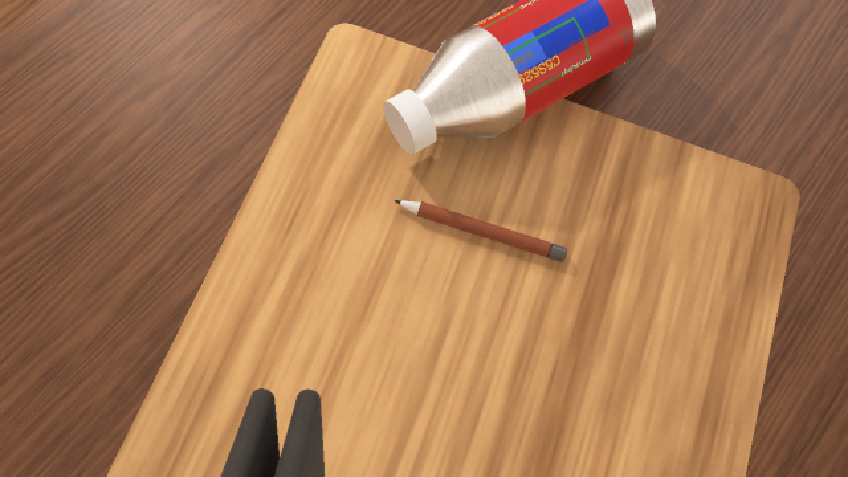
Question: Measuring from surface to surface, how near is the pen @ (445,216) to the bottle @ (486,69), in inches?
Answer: 1.0 inches

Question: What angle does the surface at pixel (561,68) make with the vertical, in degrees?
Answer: 39 degrees

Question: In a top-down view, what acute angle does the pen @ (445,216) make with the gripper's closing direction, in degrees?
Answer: 17 degrees

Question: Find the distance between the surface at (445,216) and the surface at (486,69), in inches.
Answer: 3.0 inches

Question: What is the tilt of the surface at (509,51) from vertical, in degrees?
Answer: 81 degrees

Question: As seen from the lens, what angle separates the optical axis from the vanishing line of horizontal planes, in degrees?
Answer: 69 degrees

